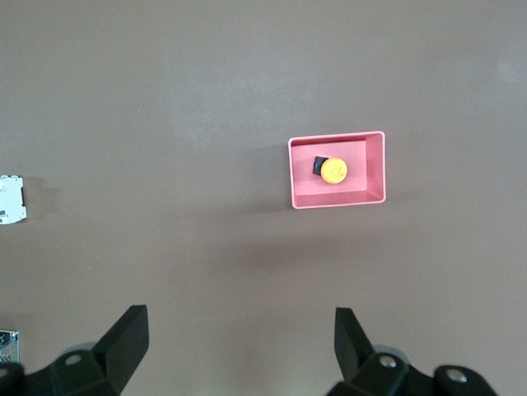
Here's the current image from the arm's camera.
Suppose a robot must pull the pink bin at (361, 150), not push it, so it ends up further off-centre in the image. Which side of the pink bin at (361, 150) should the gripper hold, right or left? right
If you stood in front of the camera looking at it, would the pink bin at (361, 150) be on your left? yes
